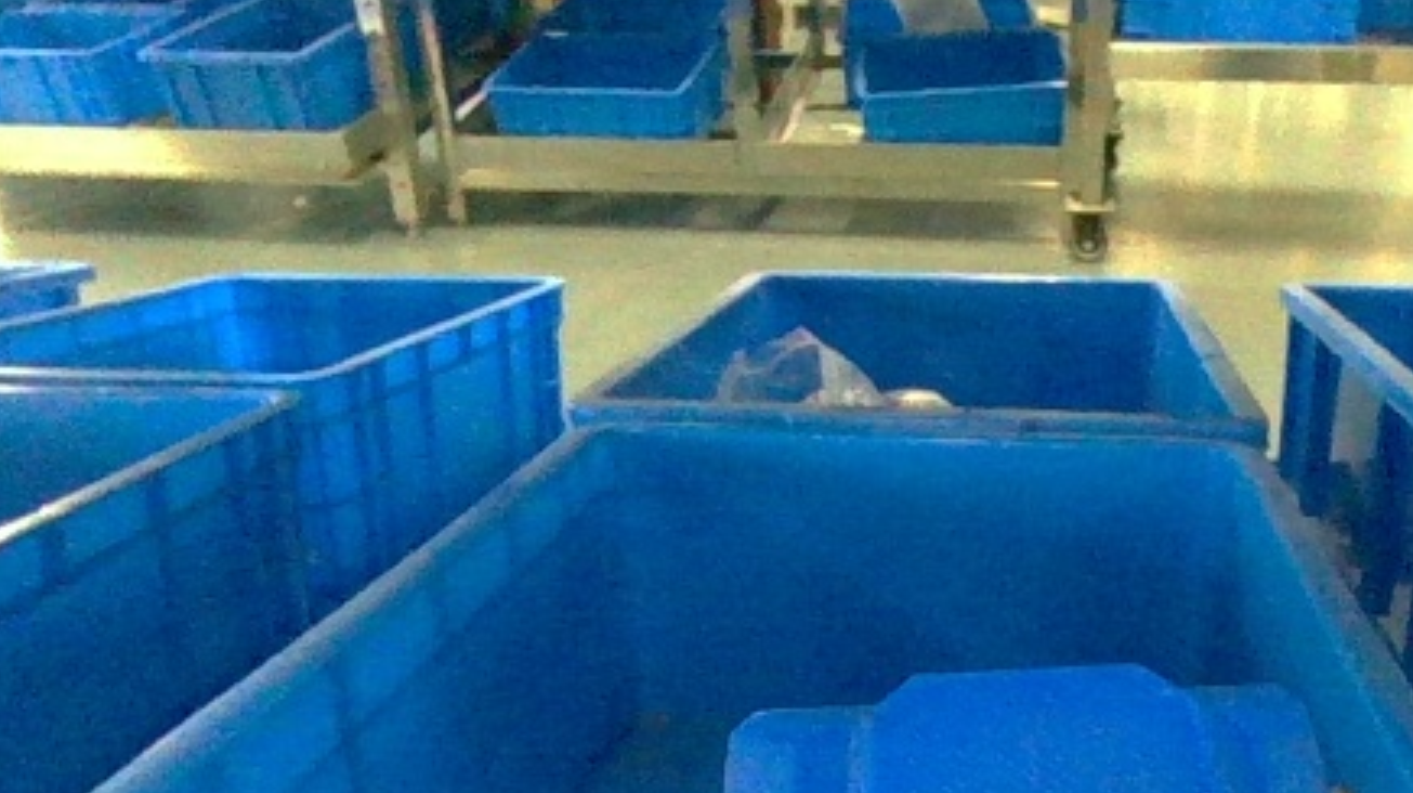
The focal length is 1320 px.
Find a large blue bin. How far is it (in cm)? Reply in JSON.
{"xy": [1102, 359], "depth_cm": 103.0}
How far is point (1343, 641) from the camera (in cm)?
40.2
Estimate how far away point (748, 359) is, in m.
0.930
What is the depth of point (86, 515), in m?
0.531
